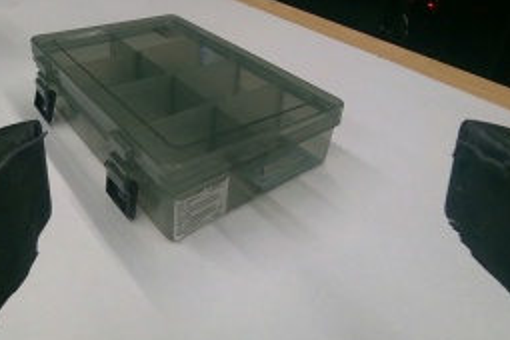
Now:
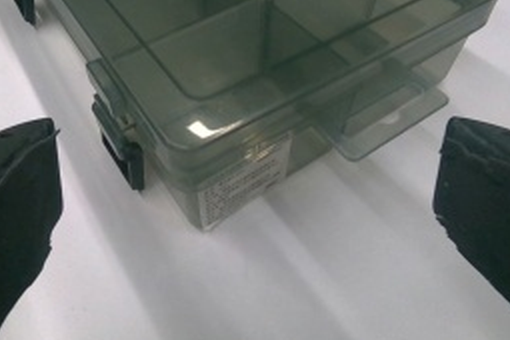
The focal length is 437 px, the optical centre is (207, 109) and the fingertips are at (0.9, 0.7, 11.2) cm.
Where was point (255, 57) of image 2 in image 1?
[208, 131]
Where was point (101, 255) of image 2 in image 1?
[107, 257]
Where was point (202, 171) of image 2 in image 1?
[178, 186]
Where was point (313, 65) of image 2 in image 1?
[238, 136]
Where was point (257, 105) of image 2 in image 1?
[210, 149]
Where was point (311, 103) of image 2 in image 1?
[238, 154]
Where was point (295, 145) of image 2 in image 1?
[231, 186]
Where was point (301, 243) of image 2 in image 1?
[236, 248]
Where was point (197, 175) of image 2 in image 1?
[175, 188]
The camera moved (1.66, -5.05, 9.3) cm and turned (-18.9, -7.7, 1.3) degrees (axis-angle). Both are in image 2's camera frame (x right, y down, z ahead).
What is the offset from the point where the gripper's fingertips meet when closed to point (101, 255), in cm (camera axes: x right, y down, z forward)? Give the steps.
Same point in image 1: (107, 257)
Lens distortion: small
Without the rotation = (107, 257) rotated by (18.9, 7.7, -1.3) degrees = (173, 107)
Parallax in y = 107 - 255 = -148 px
Pixels from centre = 107 - 109 = -2 px
Depth = (focal length * move down - pixels from centre * move ahead) / parallax = (437 * (-5.05) - (-2) * 9.3) / (-148) = (-2206.85 - (-18.6)) / (-148) = -2188.25 / (-148) = 14.8 cm
Right of the camera = (x - centre x) * depth / focal length = (101 - 207) * 14.8 / 437 = -3.6 cm
Down from the camera = (y - centre y) * depth / focal length = (255 - 109) * 14.8 / 437 = 4.9 cm
Offset = (right, down, depth) - fingertips = (-3.6, 4.9, 14.8) - (0.9, 0.7, 11.2) = (-4.5, 4.2, 3.6) cm
Between the fingers? no
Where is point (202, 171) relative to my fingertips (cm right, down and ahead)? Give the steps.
Same point in image 1: (178, 186)
Lens distortion: small
Without the rotation = (178, 186) rotated by (18.9, 7.7, -1.3) degrees = (237, 40)
Parallax in y = 40 - 171 = -131 px
Pixels from centre = 40 - 109 = -69 px
Depth = (focal length * move down - pixels from centre * move ahead) / parallax = (437 * (-5.05) - (-69) * 9.3) / (-131) = (-2206.85 - (-641.7)) / (-131) = -1565.15 / (-131) = 11.9 cm
Right of the camera = (x - centre x) * depth / focal length = (202 - 207) * 11.9 / 437 = -0.1 cm
Down from the camera = (y - centre y) * depth / focal length = (171 - 109) * 11.9 / 437 = 1.7 cm
Offset = (right, down, depth) - fingertips = (-0.1, 1.7, 11.9) - (0.9, 0.7, 11.2) = (-1.0, 1.0, 0.7) cm
Between the fingers? maybe
